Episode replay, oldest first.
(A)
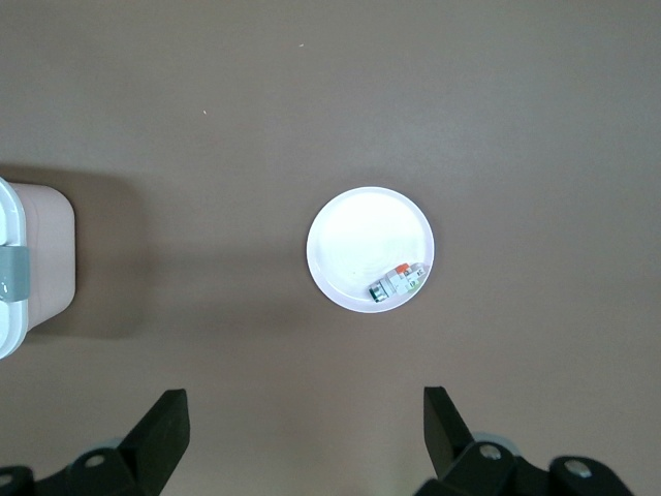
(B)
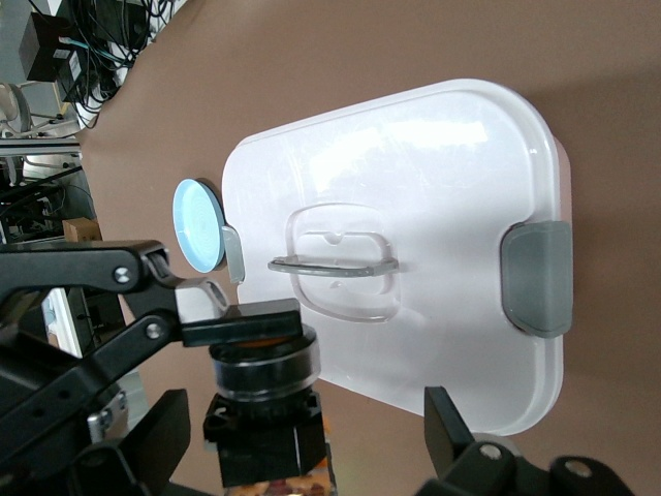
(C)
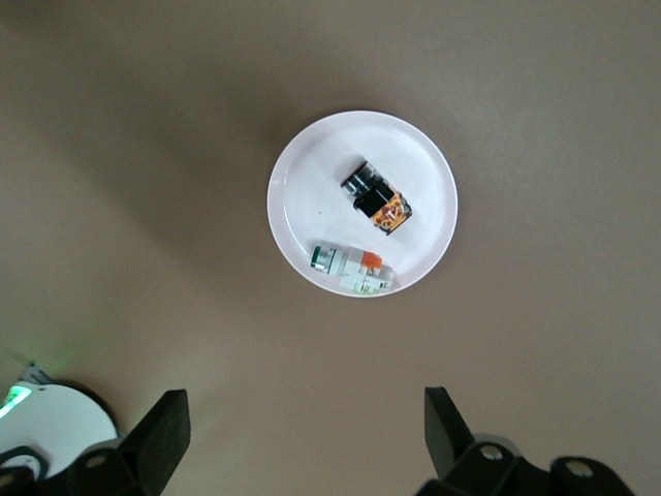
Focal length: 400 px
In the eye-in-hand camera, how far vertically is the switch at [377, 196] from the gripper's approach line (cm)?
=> Up 8.4 centimetres.
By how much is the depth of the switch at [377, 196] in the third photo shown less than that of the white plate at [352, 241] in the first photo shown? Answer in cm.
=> 22.7 centimetres.
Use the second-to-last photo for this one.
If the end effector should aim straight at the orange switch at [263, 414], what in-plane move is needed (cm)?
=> Left 2.4 centimetres; down 3.0 centimetres.
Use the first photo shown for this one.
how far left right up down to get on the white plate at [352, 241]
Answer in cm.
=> Right 4.3 centimetres; up 2.1 centimetres.
